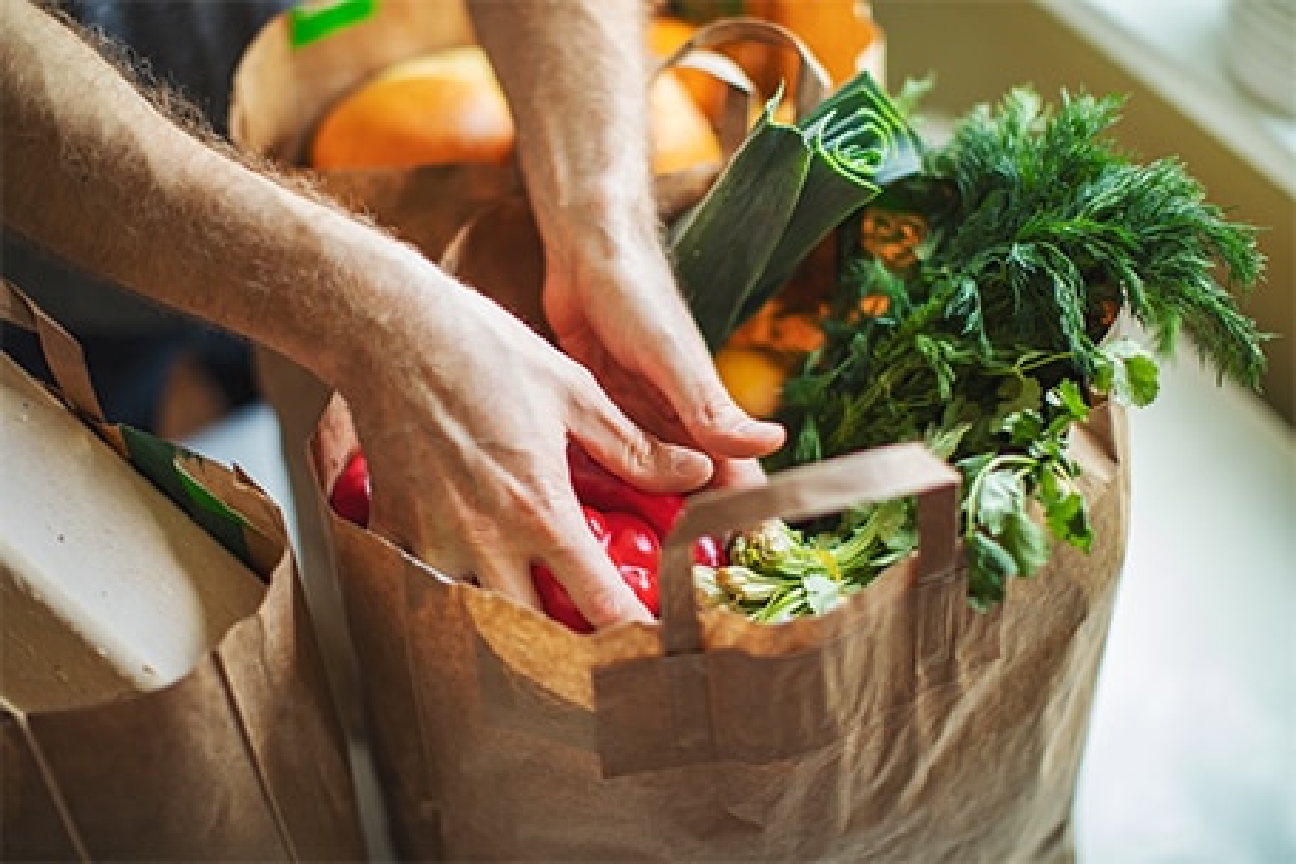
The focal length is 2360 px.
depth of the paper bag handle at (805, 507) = 98.1 cm
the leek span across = 6.5 cm
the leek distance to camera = 122.1 cm
